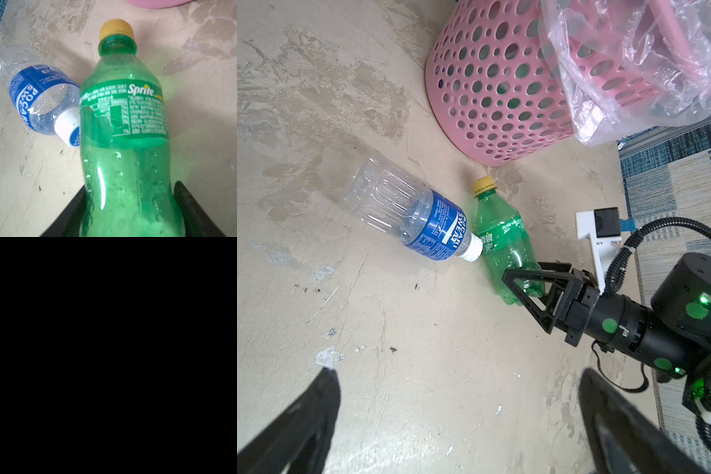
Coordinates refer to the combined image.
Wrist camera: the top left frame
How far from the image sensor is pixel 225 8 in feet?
0.323

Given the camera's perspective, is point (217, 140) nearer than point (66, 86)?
Yes

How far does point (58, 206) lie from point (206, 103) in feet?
0.658

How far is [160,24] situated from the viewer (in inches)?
5.13

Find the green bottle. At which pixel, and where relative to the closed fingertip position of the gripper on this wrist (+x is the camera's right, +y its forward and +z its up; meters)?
(125,133), offset (-0.006, -0.028, 0.042)

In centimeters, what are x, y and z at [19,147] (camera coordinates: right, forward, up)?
(-17.4, 25.9, -4.8)

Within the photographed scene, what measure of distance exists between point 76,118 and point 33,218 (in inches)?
7.03

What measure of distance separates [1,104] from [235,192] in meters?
0.434

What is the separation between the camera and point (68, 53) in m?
0.214

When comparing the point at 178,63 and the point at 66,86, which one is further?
the point at 66,86

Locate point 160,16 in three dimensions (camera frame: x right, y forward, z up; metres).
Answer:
(0.043, 0.132, 0.098)

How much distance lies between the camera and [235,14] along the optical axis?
94 mm

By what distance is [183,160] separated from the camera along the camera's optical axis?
10.3cm

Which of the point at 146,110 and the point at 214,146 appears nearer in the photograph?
the point at 146,110

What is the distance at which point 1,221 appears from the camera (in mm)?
253

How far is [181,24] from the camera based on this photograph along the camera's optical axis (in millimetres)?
118

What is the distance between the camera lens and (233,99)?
88 mm

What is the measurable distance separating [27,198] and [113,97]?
0.778 ft
